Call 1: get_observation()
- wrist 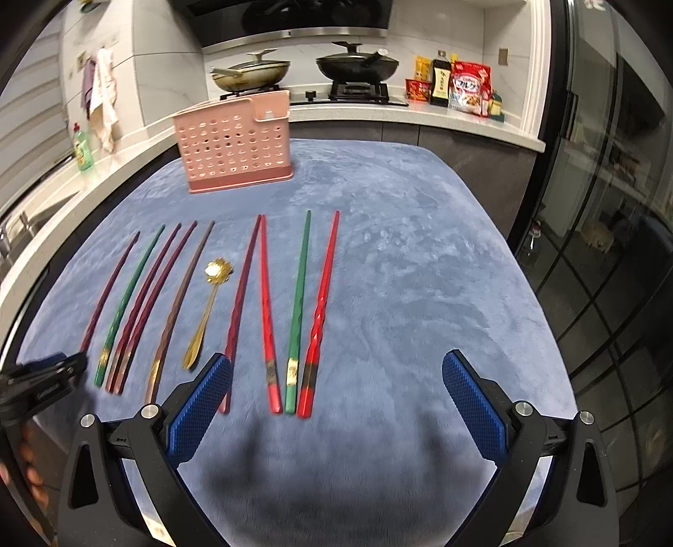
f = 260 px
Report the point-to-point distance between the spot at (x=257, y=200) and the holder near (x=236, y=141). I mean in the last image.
0.104 m.
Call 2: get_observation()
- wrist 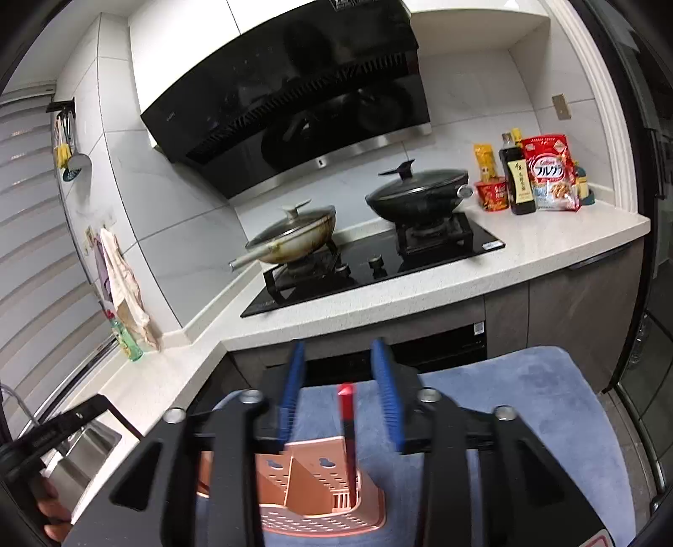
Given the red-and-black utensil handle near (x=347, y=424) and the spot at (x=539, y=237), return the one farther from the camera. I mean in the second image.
The spot at (x=539, y=237).
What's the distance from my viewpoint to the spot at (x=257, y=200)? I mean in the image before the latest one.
0.347 m.
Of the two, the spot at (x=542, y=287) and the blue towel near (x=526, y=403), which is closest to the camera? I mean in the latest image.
The blue towel near (x=526, y=403).
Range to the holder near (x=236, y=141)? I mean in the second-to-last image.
0.330 m.
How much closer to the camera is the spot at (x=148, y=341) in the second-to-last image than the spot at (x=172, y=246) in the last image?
0.541 m.
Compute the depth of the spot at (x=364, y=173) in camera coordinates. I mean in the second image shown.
0.975 m.
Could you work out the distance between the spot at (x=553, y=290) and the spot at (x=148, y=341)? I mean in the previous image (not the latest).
1.408 m.
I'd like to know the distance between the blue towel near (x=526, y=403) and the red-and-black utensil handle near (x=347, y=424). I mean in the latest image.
0.306 m.
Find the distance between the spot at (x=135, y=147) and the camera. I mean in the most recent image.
0.586 m.
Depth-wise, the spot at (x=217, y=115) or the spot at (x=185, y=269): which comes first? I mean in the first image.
The spot at (x=185, y=269).
